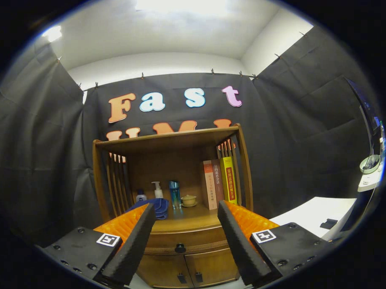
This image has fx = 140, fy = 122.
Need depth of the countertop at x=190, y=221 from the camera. approx. 20.1 in
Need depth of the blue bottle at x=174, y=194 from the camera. approx. 30.2 in
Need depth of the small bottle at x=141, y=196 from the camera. approx. 29.1 in
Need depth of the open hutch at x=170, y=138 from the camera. approx. 22.3 in
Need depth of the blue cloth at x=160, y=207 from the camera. approx. 23.2 in
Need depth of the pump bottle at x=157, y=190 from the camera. approx. 30.5 in
